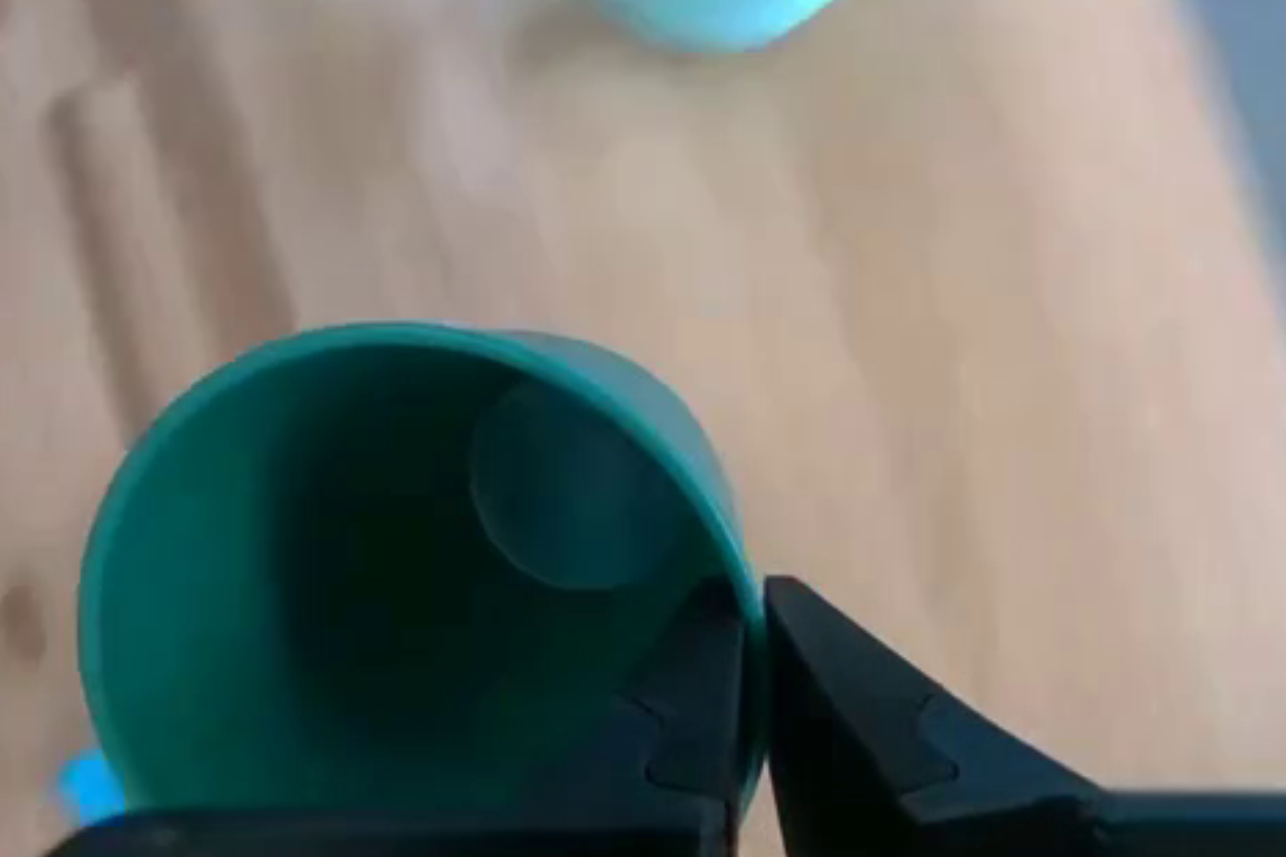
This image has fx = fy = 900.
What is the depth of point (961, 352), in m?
0.251
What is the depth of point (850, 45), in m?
0.254
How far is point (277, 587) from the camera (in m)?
0.125
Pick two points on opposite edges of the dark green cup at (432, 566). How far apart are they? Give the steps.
Real span ~ 7.0 cm
Opposite edges: (84, 566), (748, 566)
Apparent span = 748 - 84 = 664 px
